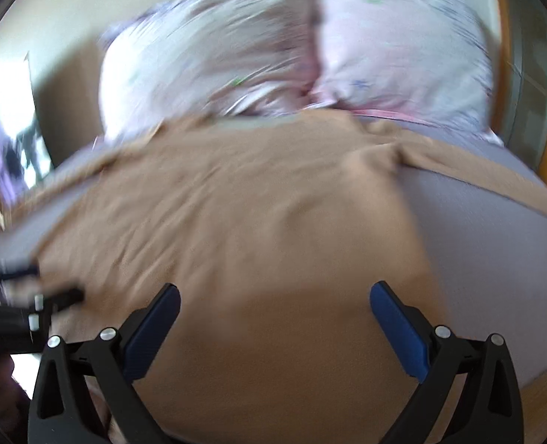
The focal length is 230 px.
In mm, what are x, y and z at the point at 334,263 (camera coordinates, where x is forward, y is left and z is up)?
(149, -41, -28)

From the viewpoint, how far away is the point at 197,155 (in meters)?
0.309

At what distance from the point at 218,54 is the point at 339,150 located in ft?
1.094

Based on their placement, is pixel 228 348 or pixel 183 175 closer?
pixel 228 348

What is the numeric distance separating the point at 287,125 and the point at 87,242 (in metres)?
0.358

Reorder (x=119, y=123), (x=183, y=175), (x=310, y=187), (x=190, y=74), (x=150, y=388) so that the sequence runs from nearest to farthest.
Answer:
(x=150, y=388), (x=310, y=187), (x=183, y=175), (x=190, y=74), (x=119, y=123)

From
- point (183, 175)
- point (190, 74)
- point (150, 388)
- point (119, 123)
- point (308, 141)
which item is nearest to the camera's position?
point (150, 388)

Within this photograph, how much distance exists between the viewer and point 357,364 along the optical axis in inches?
3.85

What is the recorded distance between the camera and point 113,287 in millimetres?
144

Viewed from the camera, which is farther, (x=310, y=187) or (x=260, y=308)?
(x=310, y=187)

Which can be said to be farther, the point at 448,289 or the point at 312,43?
the point at 312,43

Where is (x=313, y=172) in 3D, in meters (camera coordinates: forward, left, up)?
(0.242, -0.044, 0.054)

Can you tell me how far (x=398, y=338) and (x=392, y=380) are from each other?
0.125ft

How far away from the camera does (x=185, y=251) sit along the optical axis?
6.64 inches

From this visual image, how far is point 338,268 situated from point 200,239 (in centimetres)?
10.9

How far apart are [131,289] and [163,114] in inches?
17.23

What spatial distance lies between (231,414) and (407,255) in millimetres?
152

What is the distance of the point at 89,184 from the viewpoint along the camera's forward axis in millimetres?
296

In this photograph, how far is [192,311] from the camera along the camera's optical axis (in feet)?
0.425

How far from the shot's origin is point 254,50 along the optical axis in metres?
0.370

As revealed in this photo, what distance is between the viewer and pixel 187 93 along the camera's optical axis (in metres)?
0.405

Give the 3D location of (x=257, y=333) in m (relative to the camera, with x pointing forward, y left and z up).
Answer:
(0.117, 0.009, -0.063)

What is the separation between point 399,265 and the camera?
0.459 ft
